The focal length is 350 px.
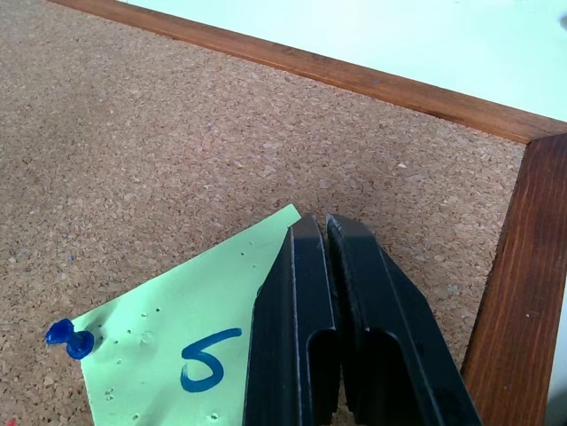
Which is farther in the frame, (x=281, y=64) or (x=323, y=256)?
(x=281, y=64)

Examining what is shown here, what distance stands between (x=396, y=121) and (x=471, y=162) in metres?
0.036

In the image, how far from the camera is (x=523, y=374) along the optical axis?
89mm

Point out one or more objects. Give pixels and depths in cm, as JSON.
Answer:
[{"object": "green note", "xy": [177, 354], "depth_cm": 9.7}, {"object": "blue pushpin", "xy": [67, 338], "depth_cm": 9.2}]

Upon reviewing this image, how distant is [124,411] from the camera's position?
0.294ft

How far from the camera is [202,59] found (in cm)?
19.0

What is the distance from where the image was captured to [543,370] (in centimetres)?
8.9

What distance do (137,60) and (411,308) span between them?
192 mm

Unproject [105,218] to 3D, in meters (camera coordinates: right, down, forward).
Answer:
(-0.063, 0.003, 0.127)

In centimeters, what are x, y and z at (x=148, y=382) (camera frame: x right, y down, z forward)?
(-3.5, 4.6, 9.3)

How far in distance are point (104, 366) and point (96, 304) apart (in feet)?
0.064

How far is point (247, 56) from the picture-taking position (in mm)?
189

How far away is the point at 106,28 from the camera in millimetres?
215

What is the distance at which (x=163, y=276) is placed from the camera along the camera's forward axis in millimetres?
112

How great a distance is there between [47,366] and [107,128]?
0.336ft

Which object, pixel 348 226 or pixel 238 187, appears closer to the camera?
pixel 348 226

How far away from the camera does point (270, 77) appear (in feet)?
0.580

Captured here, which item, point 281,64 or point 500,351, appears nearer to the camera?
point 500,351
